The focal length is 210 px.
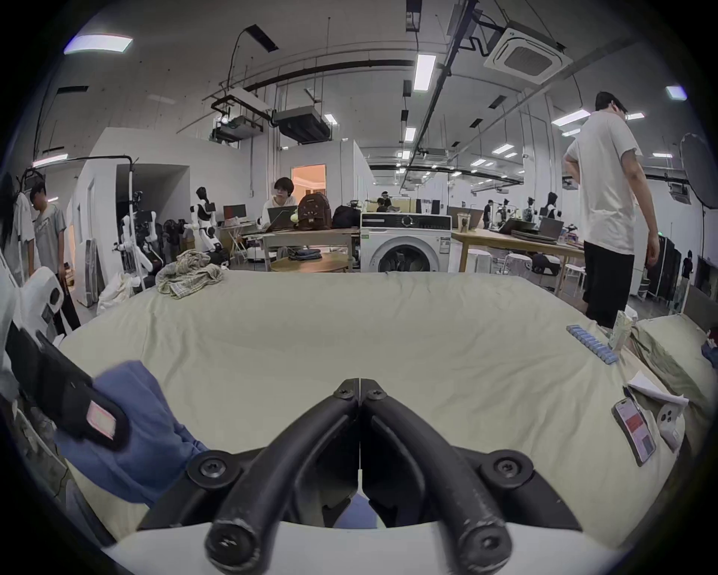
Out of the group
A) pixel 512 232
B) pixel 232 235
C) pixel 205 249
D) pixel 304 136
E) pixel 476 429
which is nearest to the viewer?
pixel 476 429

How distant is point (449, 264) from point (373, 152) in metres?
7.585

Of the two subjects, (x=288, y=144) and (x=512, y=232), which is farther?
(x=288, y=144)

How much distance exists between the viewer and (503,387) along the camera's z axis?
29.1 centimetres

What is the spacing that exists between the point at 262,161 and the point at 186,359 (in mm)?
6382

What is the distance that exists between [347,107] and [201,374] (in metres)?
8.186

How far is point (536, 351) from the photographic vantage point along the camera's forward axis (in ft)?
1.190

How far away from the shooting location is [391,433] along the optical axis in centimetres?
6.7

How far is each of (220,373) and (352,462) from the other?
1.225 feet

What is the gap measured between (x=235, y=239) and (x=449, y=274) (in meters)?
4.515

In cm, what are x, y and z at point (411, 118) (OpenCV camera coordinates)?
(191.6, -618.3, 600.5)

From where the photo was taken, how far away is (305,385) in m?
0.327

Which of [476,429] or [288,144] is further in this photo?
[288,144]

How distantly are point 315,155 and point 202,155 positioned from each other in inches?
127.29

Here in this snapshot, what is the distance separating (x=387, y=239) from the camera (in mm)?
1312

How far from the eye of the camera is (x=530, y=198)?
3.650 meters

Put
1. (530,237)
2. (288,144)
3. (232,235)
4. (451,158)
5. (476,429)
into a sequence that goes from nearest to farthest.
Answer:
(476,429) < (530,237) < (232,235) < (288,144) < (451,158)

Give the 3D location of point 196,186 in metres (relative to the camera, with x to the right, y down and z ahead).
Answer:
(-3.728, -2.325, 3.576)

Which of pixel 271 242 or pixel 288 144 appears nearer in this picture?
pixel 271 242

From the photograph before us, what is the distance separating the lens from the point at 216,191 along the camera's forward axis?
4.179 m

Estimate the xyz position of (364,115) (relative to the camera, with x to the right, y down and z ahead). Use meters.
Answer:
(0.195, -6.232, 6.069)

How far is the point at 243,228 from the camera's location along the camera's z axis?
418.2 centimetres

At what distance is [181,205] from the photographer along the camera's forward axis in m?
3.530
